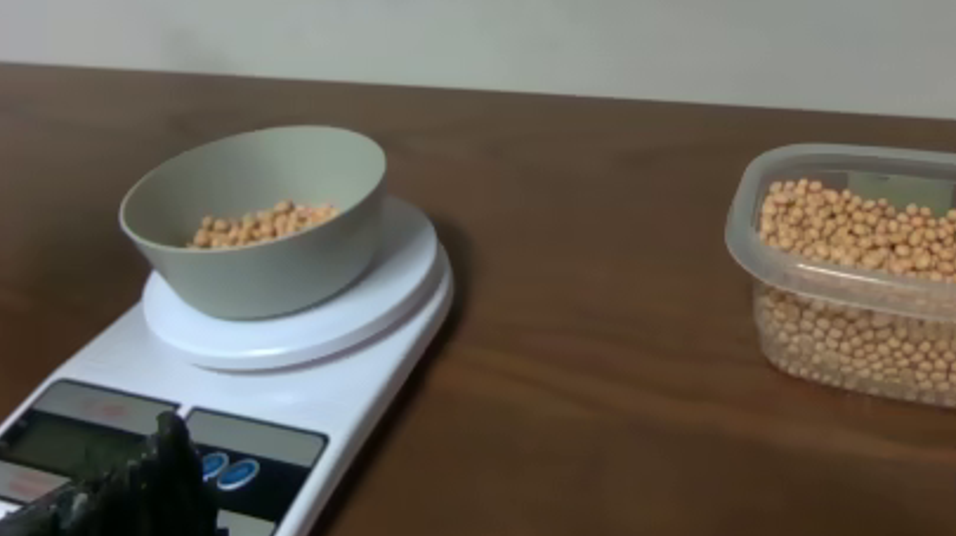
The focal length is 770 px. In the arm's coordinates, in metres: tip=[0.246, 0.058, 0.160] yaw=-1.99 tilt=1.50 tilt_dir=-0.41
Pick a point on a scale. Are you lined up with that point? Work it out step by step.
Scale: pixel (279, 386)
Spot straight below the gripper: below the image
Gap right in the image ≈ -0.133 m
Gap up in the image ≈ 0.185 m
Image right, in the arm's axes = (cos(yaw), sin(yaw)) = (cos(-1.99), sin(-1.99)) = (-0.407, -0.913)
Image up, in the arm's axes = (-sin(yaw), cos(yaw)) = (0.913, -0.407)
Move = gap right × image right + gap up × image up = -0.133 × (-0.407, -0.913) + 0.185 × (0.913, -0.407) = (0.223, 0.046) m
Goal = tip + move = (0.246, 0.058) + (0.223, 0.046) = (0.469, 0.104) m
Length of the move = √(0.223² + 0.046²) = 0.228 m
Lined up (within 0.02 m)? 0.228 ≥ 0.02, so no
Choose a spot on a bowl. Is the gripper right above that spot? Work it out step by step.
Bowl: pixel (317, 166)
Spot straight below the gripper: below the image
Gap right in the image ≈ -0.142 m
Gap up in the image ≈ 0.304 m
Image right, in the arm's axes = (cos(yaw), sin(yaw)) = (cos(-1.99), sin(-1.99)) = (-0.407, -0.913)
Image up, in the arm's axes = (-sin(yaw), cos(yaw)) = (0.913, -0.407)
Move = gap right × image right + gap up × image up = -0.142 × (-0.407, -0.913) + 0.304 × (0.913, -0.407) = (0.335, 0.006) m
Goal = tip + move = (0.246, 0.058) + (0.335, 0.006) = (0.581, 0.064) m
Length of the move = √(0.335² + 0.006²) = 0.335 m
Lined up (within 0.02 m)? 0.335 ≥ 0.02, so no
